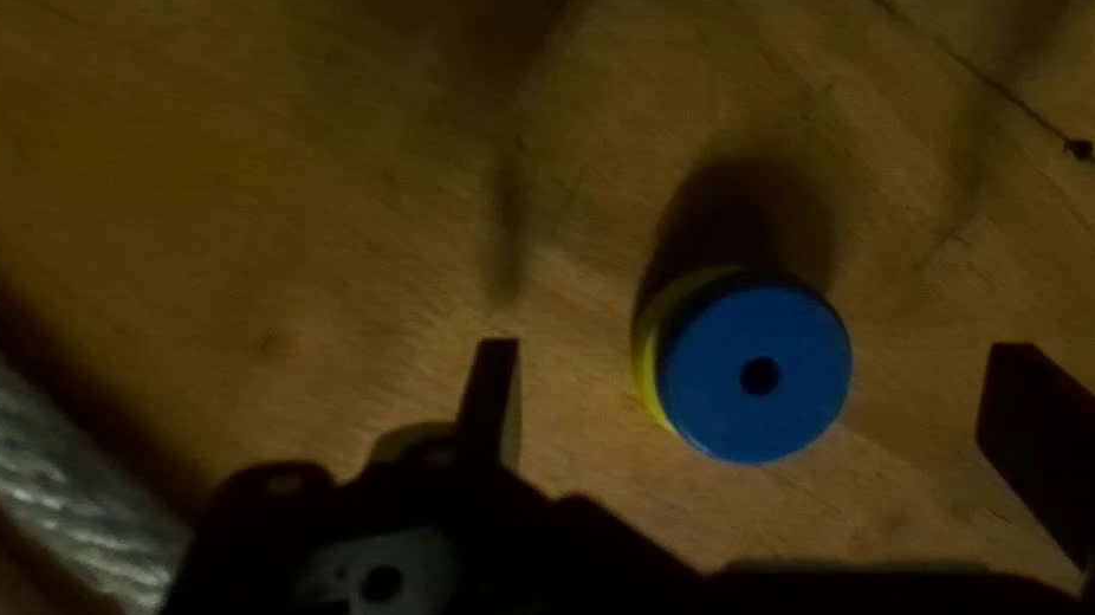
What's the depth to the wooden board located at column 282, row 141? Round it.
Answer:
16cm
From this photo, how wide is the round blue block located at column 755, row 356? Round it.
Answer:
3cm
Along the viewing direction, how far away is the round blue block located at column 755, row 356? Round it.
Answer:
15cm
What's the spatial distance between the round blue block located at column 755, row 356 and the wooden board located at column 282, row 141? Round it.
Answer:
9cm
